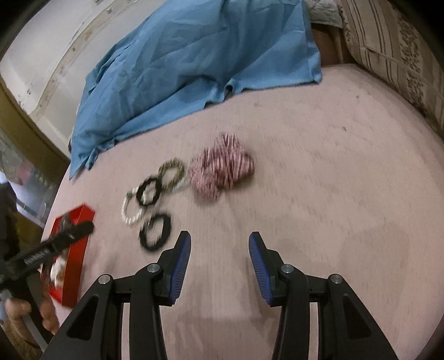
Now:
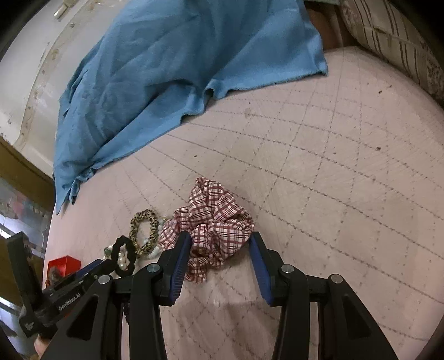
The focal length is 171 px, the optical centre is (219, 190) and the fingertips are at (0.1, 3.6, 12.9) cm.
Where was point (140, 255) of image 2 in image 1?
[166, 188]
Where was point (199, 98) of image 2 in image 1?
[221, 91]
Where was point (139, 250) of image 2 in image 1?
[164, 186]
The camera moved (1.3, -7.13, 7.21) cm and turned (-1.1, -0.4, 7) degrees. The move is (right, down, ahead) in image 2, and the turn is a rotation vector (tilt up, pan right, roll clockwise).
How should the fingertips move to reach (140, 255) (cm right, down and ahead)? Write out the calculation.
In image 1: (166, 188)
Lens distortion: too large to triangulate
Depth ~ 17.2 cm
Right of the camera ~ -9.1 cm
Down from the camera ~ 7.5 cm
From the fingertips = (right, down, depth) - fingertips = (-9.1, 7.5, 17.2) - (0.1, 3.6, 12.9) = (-9.2, 3.9, 4.3) cm
Is that point where the fingertips would close? no
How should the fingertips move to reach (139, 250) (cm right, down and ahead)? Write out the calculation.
In image 1: (164, 186)
Lens distortion: too large to triangulate
Depth ~ 17.5 cm
Right of the camera ~ -9.4 cm
Down from the camera ~ 7.0 cm
From the fingertips = (right, down, depth) - fingertips = (-9.4, 7.0, 17.5) - (0.1, 3.6, 12.9) = (-9.5, 3.4, 4.6) cm
Is that point where the fingertips would close? no
